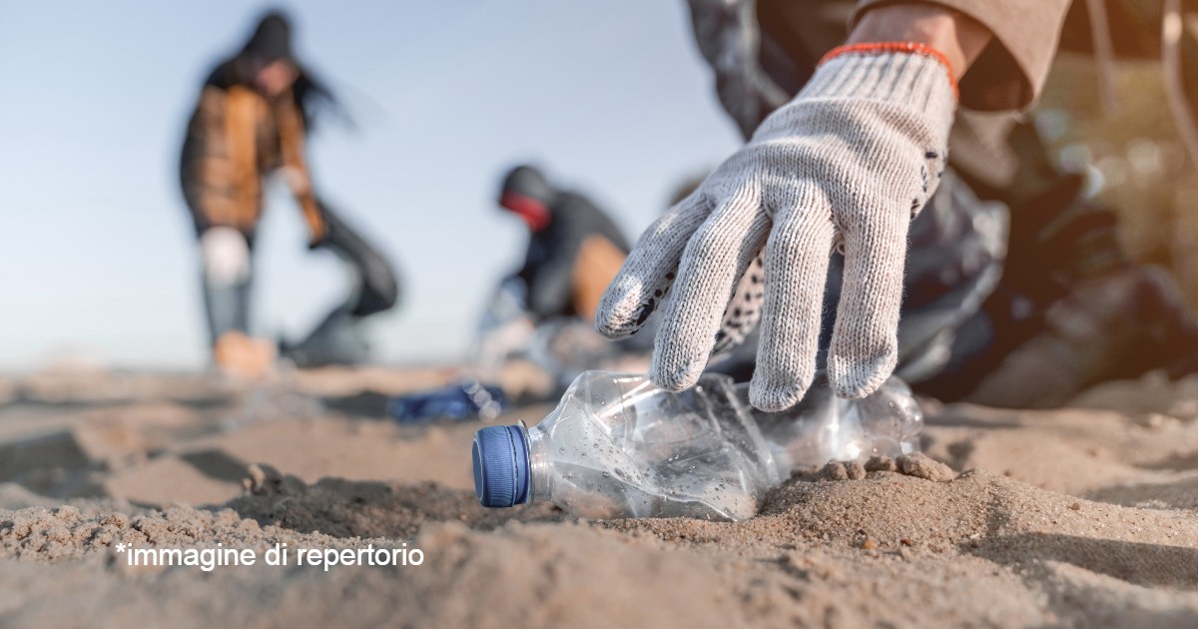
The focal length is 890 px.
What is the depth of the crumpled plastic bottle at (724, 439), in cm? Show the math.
Endpoints: (472, 445), (920, 445)
Actual size ≈ 21.7 cm
Size in pixels = 920 − 472 = 448 px
Depth = focal length × actual size / size in pixels = 890 × 21.7 / 448 = 43.1 cm
